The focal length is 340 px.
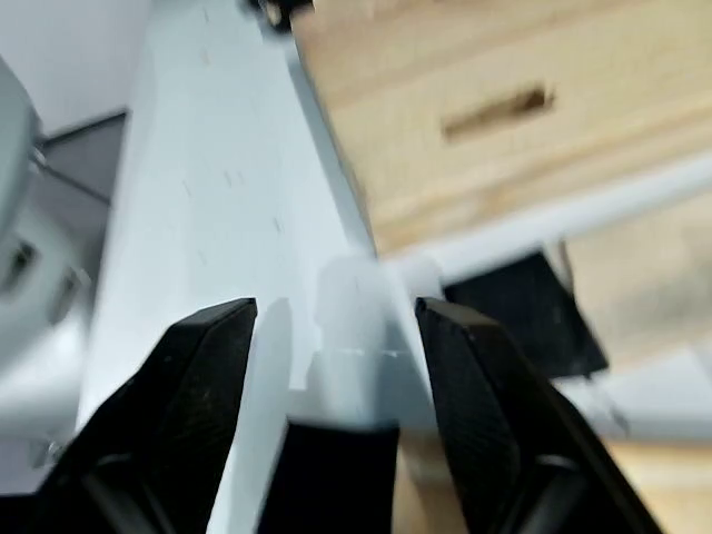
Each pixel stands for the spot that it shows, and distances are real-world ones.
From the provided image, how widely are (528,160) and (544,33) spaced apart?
0.06 m

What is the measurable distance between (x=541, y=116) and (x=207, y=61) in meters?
0.18

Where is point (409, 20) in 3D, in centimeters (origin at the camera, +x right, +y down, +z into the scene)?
(2.6, -11.4, 14.5)

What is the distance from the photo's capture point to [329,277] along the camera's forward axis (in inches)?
4.92

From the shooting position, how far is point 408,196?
110mm

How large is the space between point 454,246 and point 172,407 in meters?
0.10

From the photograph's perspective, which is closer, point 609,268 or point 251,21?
point 609,268

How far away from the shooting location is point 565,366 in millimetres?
97

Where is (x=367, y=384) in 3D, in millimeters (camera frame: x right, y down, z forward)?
(6, 31, 105)

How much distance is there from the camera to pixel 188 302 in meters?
0.13

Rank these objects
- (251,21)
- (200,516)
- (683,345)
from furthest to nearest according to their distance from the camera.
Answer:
(251,21) > (683,345) > (200,516)

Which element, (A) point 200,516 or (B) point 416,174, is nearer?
(A) point 200,516

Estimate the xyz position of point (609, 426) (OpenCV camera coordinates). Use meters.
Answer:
(0.069, 0.037, 0.089)

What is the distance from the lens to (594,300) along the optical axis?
0.10 metres

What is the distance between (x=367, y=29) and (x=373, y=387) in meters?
0.15

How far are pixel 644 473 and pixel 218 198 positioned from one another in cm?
17.1

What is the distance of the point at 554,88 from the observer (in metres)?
0.12

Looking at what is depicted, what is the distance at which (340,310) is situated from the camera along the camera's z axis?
118 mm

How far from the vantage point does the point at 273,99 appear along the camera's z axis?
0.17 metres

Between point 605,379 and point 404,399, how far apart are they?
5.6 cm

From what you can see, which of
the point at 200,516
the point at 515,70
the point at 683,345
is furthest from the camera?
the point at 515,70

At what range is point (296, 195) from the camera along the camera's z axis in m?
0.14

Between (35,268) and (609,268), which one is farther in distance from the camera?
(35,268)
